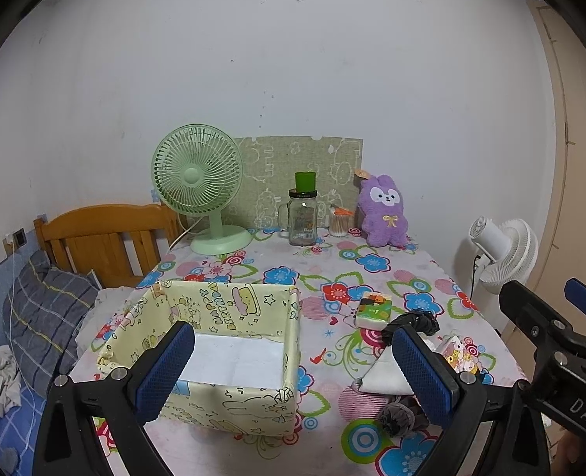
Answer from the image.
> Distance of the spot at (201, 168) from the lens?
Roughly 45.5 centimetres.
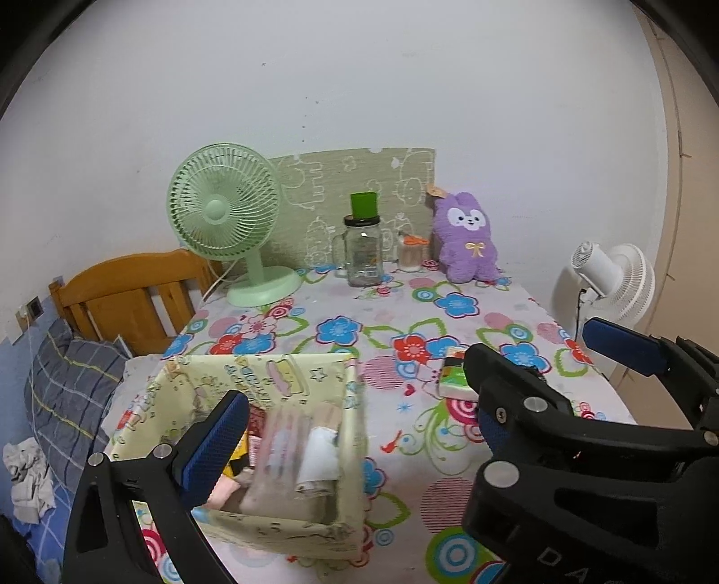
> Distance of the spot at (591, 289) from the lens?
Roughly 56.2 centimetres.
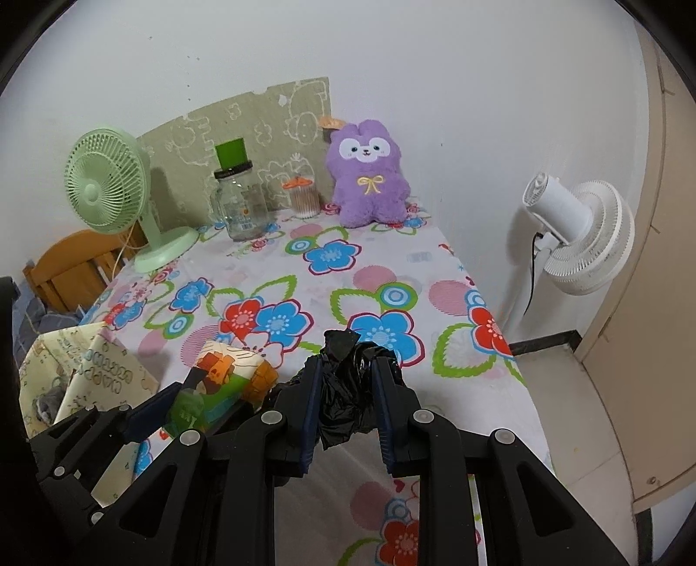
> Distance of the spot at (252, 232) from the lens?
Roughly 44.7 centimetres.
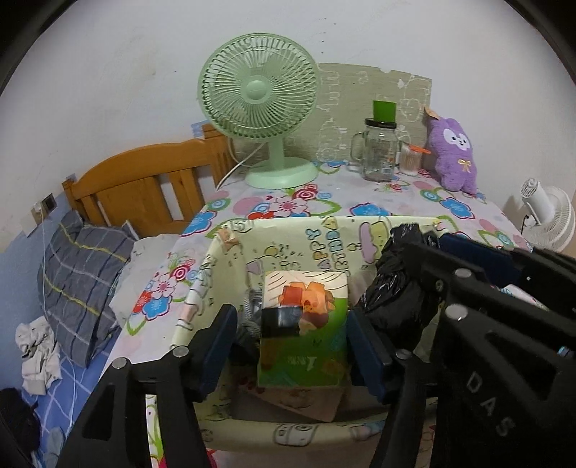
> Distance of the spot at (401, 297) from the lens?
Roughly 10.2 centimetres.
